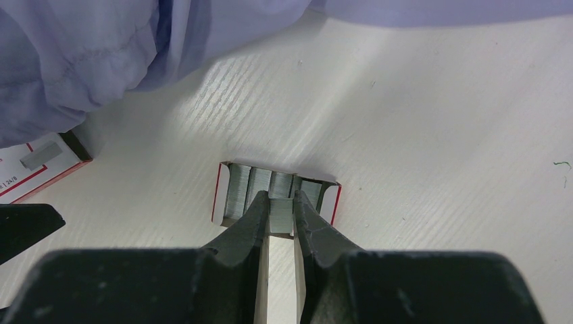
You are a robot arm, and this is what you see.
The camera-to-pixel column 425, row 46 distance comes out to 0.163 meters.
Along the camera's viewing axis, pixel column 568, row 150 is 0.172 meters out.
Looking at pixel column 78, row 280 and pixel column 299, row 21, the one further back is pixel column 299, row 21.
